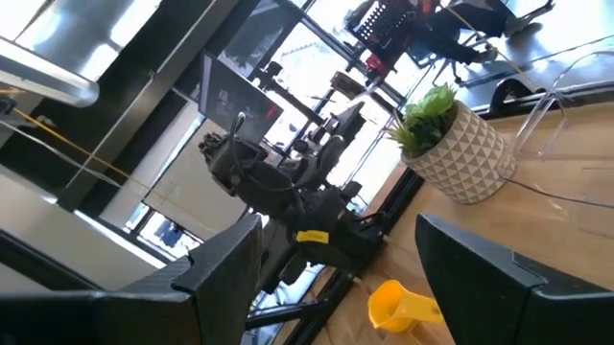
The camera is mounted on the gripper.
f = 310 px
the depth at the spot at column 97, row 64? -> 2.81 m
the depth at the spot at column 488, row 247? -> 0.08 m
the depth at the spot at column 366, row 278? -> 0.63 m
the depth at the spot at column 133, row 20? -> 2.90 m
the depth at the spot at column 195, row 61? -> 3.23 m
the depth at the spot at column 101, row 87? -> 2.95 m
